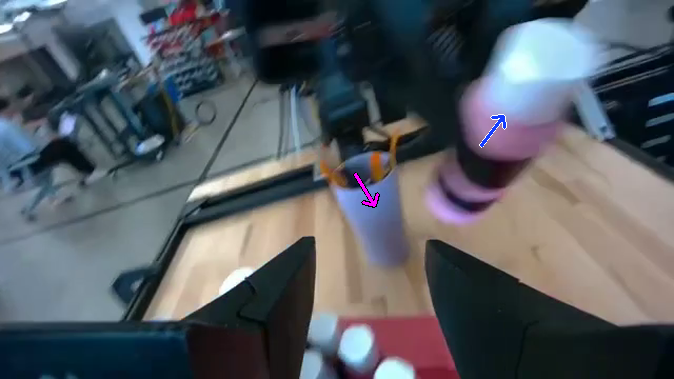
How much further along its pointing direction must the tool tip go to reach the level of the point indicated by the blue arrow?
1.9 centimeters.

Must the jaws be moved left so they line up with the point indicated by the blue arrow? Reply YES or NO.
NO.

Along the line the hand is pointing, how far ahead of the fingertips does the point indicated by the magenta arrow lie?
25.3 centimeters.

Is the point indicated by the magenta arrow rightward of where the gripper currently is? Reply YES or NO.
YES.

